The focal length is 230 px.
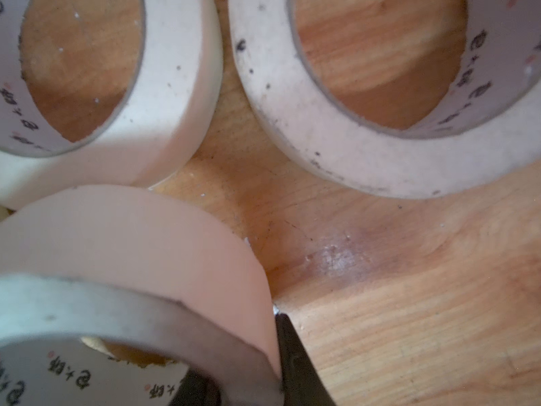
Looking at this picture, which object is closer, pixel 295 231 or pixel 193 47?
pixel 193 47

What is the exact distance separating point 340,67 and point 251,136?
0.048 m

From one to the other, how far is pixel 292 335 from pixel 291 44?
0.290ft

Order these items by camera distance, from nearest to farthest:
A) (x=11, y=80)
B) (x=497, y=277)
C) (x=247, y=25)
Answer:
1. (x=247, y=25)
2. (x=11, y=80)
3. (x=497, y=277)

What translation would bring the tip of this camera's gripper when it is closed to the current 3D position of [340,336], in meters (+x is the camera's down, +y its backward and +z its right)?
(0.018, -0.031, 0.045)

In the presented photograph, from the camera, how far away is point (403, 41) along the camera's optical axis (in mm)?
102

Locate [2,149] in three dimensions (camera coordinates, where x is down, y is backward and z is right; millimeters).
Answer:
(-18, -71, -95)

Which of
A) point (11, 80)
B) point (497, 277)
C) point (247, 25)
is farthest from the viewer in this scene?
point (497, 277)

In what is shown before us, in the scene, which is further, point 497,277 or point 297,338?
point 497,277

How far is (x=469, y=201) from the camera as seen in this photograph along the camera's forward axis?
0.116 m

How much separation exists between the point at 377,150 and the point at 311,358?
0.110 meters

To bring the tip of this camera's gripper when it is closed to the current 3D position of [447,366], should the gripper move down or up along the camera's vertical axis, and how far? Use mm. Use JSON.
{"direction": "down", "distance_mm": 32}

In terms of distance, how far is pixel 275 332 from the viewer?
7.7cm

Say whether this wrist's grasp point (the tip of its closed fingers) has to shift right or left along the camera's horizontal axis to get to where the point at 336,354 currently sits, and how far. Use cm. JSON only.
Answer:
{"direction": "right", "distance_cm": 4.3}

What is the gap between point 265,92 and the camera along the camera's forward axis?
0.228 ft

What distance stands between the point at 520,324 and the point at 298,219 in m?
0.124

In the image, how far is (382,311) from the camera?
0.125m

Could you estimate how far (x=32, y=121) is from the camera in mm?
93

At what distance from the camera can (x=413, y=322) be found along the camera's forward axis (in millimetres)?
127

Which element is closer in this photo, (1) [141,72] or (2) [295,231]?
(1) [141,72]

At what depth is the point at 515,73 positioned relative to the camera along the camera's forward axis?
82 mm

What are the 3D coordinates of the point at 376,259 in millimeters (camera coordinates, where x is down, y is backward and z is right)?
(26, -120, 52)

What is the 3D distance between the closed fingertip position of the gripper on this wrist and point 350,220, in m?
0.065

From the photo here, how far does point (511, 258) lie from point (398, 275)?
53 mm

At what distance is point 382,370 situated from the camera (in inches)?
5.17

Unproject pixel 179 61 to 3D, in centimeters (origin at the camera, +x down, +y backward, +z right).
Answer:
(-4.1, -6.7, -2.8)

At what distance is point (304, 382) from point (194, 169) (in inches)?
3.47
